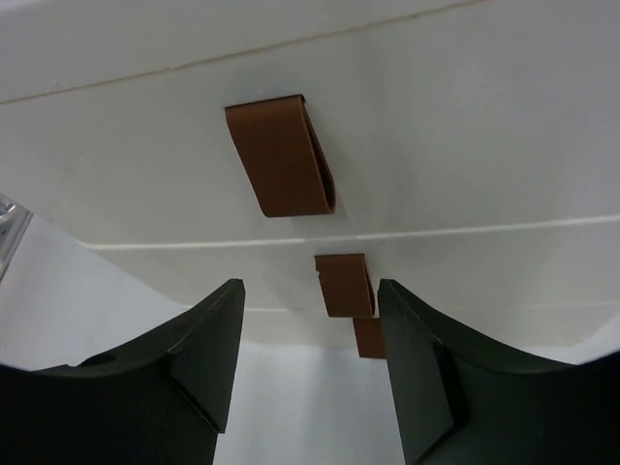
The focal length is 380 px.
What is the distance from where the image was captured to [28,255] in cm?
42.4

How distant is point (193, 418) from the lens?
0.291 ft

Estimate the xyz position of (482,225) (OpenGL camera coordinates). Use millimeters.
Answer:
(53, 4, -121)

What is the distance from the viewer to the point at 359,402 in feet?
0.810

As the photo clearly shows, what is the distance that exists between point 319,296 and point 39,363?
306 mm

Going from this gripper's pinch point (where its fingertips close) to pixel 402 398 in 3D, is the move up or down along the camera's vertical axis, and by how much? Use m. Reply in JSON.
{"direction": "down", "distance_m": 0.026}

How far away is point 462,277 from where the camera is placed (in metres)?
0.154

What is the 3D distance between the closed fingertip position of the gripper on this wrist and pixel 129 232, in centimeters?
7.9

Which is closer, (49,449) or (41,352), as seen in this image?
(49,449)

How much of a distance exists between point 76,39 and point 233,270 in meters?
0.112

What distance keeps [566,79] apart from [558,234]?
6.1cm

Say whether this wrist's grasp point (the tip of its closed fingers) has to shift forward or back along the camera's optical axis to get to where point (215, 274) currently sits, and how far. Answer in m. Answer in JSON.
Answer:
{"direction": "forward", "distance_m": 0.033}

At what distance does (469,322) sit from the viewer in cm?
19.6

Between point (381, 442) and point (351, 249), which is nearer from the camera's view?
point (351, 249)

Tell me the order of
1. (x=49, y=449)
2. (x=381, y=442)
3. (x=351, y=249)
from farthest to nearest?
1. (x=381, y=442)
2. (x=351, y=249)
3. (x=49, y=449)

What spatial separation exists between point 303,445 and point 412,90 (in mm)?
233

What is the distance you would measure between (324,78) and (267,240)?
3.01 inches

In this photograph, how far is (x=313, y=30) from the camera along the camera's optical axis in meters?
0.073

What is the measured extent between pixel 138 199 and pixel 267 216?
5.1cm

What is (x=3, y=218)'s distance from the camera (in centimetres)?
43.9

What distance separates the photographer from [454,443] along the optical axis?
7.2 centimetres

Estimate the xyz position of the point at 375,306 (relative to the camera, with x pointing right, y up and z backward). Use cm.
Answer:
(2.6, -3.1, -16.9)

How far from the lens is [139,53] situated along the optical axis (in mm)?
82

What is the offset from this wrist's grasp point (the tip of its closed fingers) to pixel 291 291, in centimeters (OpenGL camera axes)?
(-1.0, -0.5, -3.8)

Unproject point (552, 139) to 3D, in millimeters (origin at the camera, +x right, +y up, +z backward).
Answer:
(56, 23, -89)

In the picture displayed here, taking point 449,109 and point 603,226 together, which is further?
point 603,226

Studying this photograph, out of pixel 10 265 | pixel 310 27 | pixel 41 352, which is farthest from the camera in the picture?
pixel 10 265
